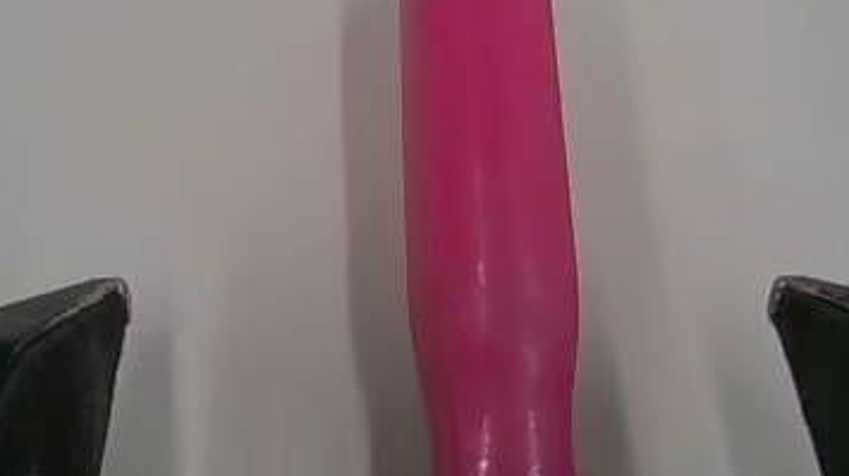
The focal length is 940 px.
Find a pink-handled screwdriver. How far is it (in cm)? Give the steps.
Location: (484, 147)
Opposite edges: (417, 359), (574, 348)
Size in pixels = √((574 − 417)² + (359 − 348)²) = 157 px
Real size ≈ 1.8 cm
Distance from the camera = focal length × real size ÷ size in pixels = 940 × 1.8 ÷ 157 = 10.8 cm
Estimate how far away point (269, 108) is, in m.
0.13
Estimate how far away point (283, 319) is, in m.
0.12
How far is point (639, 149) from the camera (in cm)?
13.9
